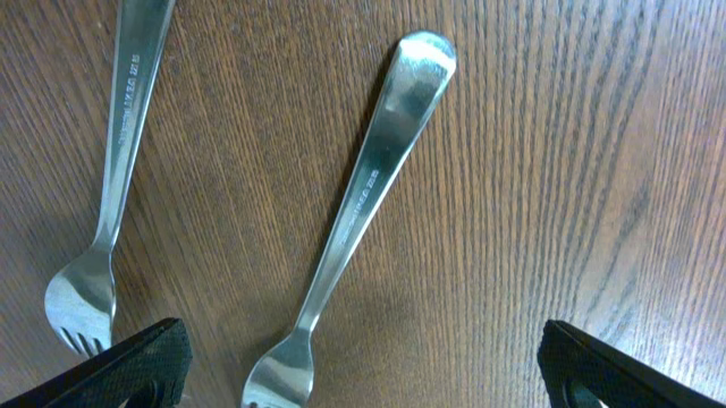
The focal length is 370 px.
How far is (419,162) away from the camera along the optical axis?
0.13 m

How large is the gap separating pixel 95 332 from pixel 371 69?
0.487 ft

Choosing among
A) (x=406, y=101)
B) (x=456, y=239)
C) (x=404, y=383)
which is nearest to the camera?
(x=406, y=101)

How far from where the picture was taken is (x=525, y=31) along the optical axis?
112mm

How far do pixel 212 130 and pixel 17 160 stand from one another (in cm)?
7.8

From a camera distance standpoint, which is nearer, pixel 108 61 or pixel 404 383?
pixel 108 61

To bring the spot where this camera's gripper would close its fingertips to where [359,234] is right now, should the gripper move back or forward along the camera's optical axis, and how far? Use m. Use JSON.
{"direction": "forward", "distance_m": 0.040}

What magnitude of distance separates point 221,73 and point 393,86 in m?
0.06

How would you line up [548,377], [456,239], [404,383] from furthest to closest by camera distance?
[404,383], [456,239], [548,377]

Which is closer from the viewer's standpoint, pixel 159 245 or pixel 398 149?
pixel 398 149

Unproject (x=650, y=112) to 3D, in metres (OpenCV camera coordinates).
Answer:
(0.094, -0.029, 0.118)

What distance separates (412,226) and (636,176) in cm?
7.9

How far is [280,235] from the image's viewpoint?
5.62 inches

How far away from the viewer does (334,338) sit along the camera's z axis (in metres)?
0.16

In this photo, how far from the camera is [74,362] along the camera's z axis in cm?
17.5

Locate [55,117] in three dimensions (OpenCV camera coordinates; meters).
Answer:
(-0.109, -0.031, 0.131)

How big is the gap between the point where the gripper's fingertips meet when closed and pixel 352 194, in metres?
0.05

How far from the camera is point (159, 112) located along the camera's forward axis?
0.420ft

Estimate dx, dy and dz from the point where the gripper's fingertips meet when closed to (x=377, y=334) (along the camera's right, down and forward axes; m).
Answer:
(0.008, 0.022, 0.063)

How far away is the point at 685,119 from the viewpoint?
118 millimetres

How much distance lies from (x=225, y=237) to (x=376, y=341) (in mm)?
77

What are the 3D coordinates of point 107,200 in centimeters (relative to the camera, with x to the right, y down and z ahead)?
(-9.4, -0.1, 13.6)

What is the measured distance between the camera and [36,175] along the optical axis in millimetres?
139

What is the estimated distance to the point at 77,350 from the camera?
0.538 feet

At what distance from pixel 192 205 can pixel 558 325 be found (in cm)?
12.7

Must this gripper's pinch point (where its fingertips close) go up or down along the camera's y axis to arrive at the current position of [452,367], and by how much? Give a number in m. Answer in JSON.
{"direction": "down", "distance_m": 0.038}
